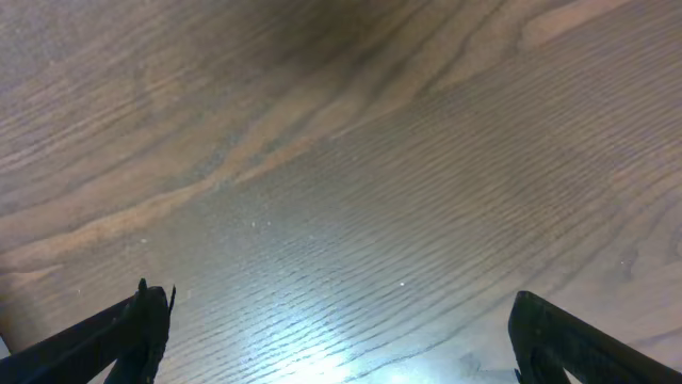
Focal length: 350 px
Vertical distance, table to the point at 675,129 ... 0.0 cm
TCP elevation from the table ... 15.2 cm
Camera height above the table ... 24.5 cm
